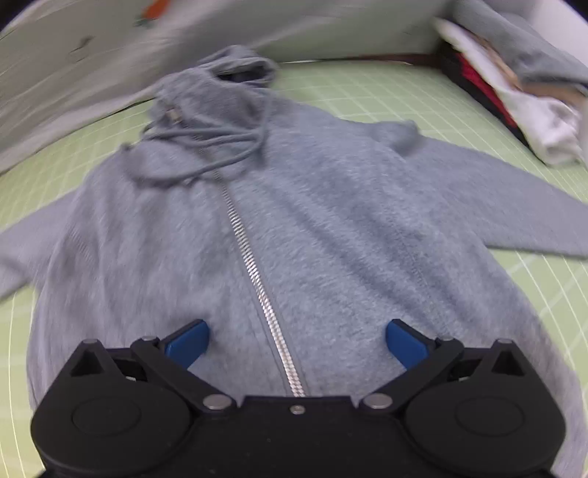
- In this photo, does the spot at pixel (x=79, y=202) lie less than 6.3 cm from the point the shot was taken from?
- no
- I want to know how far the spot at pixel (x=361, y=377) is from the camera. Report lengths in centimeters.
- 12.2 cm from the camera.
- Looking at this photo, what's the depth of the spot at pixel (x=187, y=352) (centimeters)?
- Looks like 9.7 cm.
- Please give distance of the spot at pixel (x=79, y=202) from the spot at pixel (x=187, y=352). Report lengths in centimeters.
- I get 16.0 cm.
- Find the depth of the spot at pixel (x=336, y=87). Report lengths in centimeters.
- The depth is 33.4 cm.
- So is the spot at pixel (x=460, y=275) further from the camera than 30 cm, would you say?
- no
